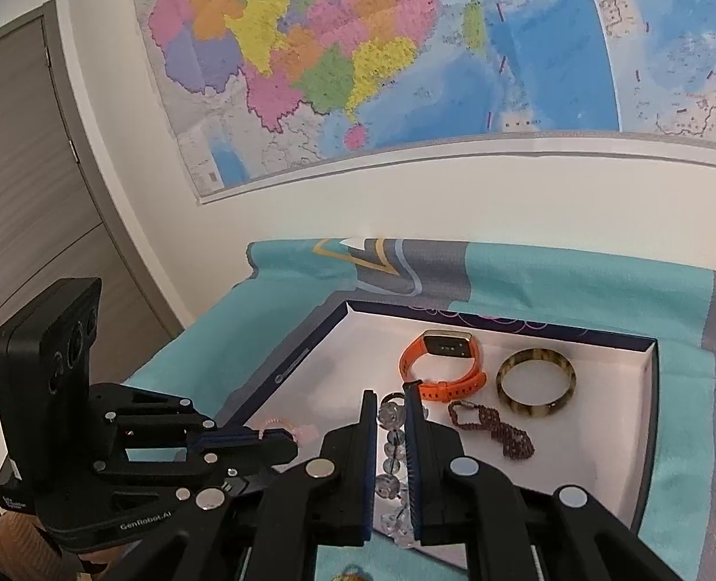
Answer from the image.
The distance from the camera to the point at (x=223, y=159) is 578 mm.
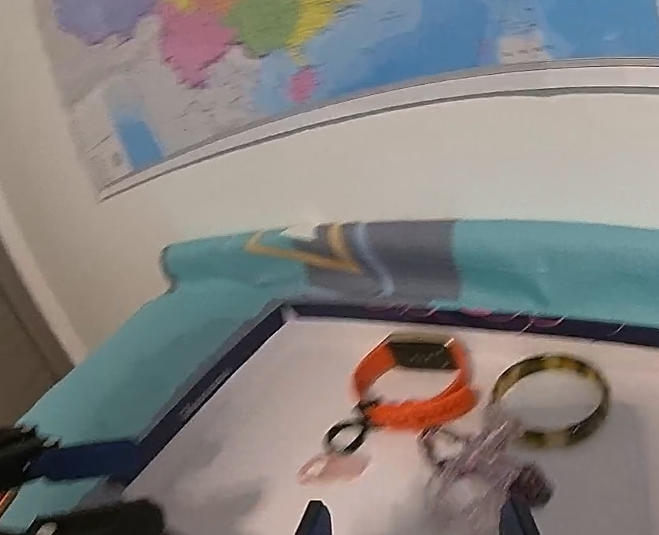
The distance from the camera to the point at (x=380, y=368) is 284 mm.
